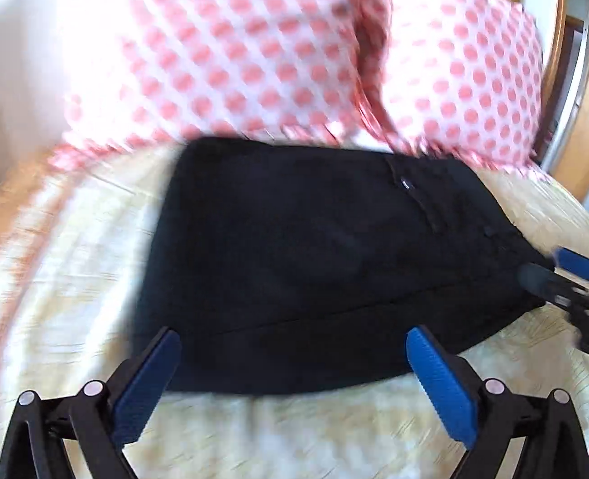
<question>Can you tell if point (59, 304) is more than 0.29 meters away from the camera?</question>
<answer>No</answer>
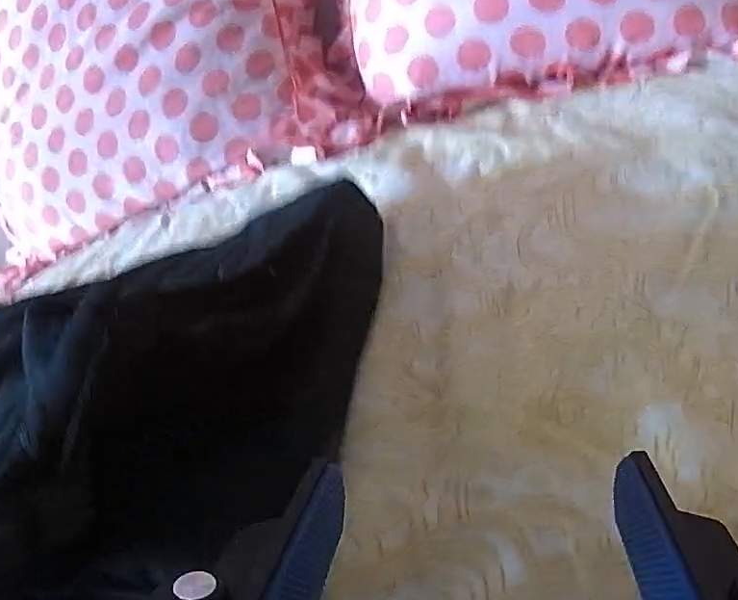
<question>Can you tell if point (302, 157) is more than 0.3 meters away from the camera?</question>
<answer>Yes</answer>
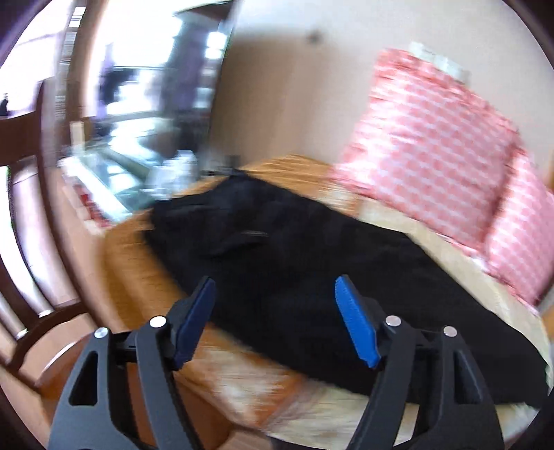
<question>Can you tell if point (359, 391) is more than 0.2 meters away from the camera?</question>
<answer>No</answer>
